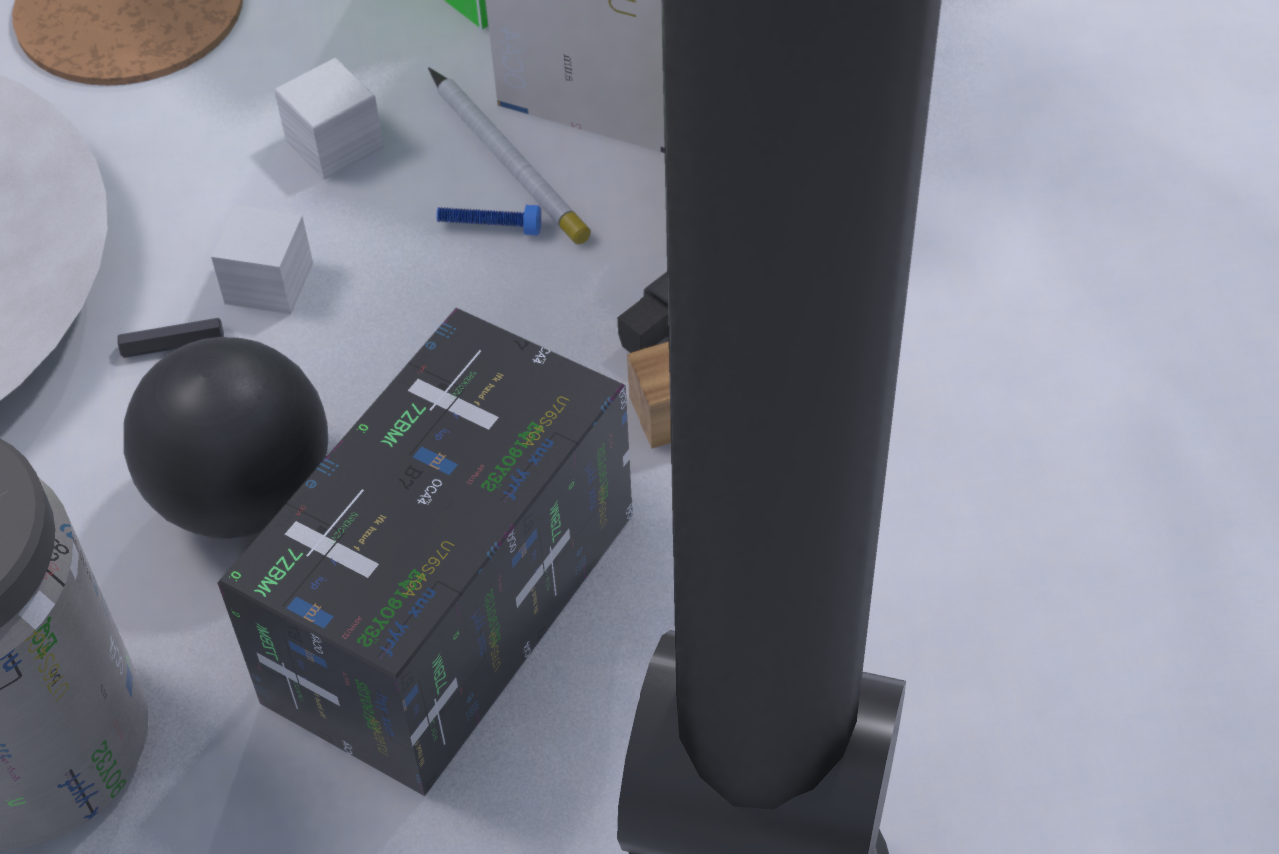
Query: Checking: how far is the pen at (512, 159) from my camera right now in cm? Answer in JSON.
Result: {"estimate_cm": 77.9}
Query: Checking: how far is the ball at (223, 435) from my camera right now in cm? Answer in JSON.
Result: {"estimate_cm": 63.4}
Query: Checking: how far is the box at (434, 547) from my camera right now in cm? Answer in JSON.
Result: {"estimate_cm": 59.1}
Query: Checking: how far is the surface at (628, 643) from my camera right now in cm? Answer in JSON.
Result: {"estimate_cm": 65.3}
